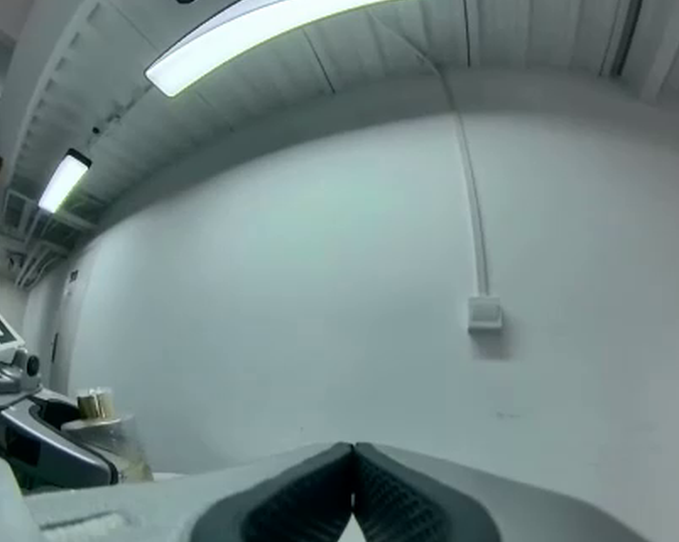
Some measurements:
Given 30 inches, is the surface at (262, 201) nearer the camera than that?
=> No
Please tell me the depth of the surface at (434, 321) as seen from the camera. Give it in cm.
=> Approx. 66.4 centimeters
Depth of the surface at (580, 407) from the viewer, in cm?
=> Approx. 43.0 centimeters
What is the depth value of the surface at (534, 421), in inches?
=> Approx. 18.3 inches
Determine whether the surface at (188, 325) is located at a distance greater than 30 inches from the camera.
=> Yes
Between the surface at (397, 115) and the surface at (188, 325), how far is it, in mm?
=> Approx. 1287 millimeters
